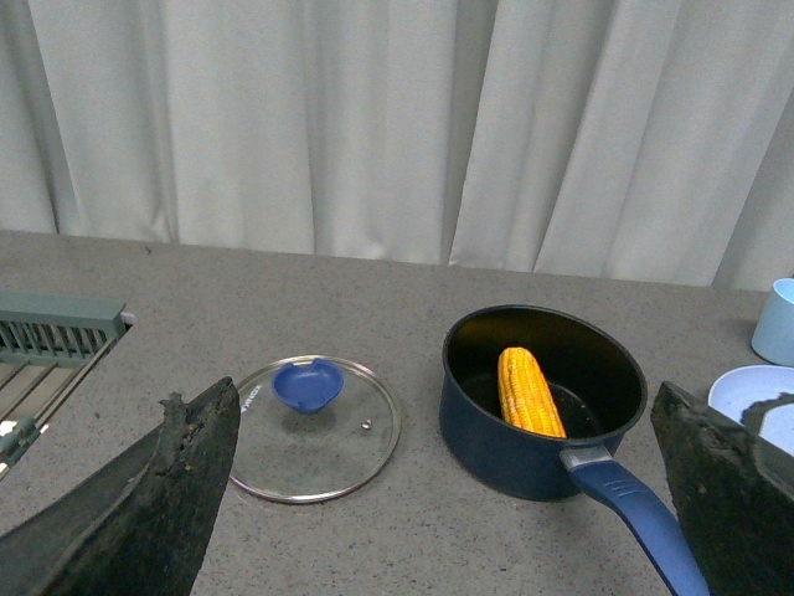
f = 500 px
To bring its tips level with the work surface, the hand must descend 284 mm.
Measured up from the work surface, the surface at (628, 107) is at 241 mm.
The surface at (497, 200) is 111 mm above the work surface.
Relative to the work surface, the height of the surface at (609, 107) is 240 mm.
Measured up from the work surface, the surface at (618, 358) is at 79 mm.
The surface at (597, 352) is 68 mm above the work surface.
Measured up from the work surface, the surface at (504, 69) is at 271 mm.
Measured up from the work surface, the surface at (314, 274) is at 0 mm.
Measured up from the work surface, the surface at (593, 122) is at 221 mm.
